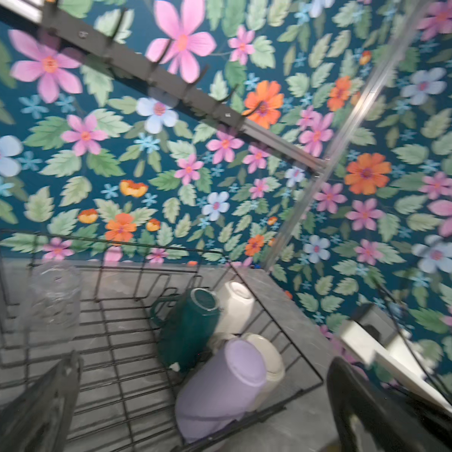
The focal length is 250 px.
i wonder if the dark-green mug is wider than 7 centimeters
yes
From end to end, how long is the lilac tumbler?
15 centimeters, roughly.
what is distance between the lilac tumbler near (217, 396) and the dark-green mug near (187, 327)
Close to 10 centimeters.
